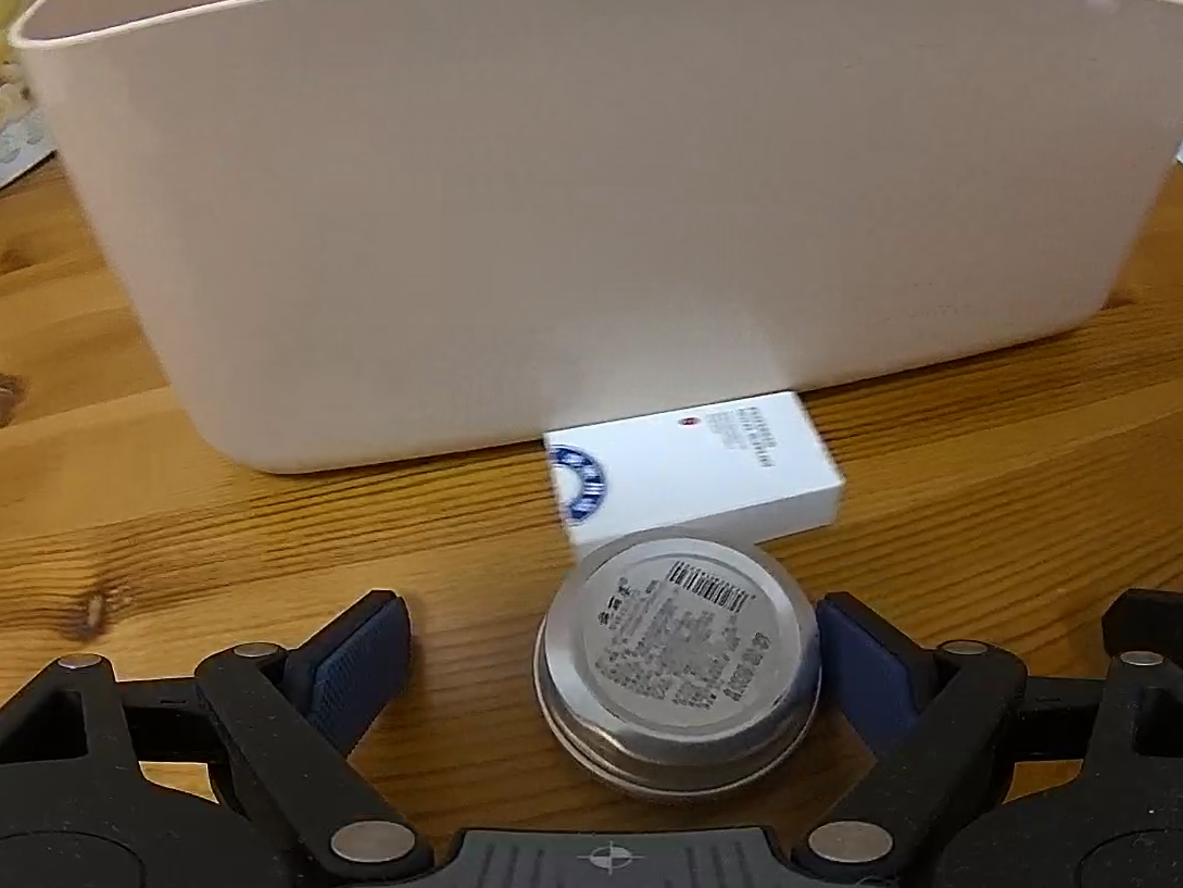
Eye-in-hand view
[request] Would it be wrong to call the tub @ 615,179 the larger one compared with the round tin @ 678,665?
1: yes
2: no
[reply] 2
[request] Which would hide a smaller part of the camera image when carried close to the lens, the tub @ 615,179 or the round tin @ 678,665?
1: the tub
2: the round tin
[reply] 2
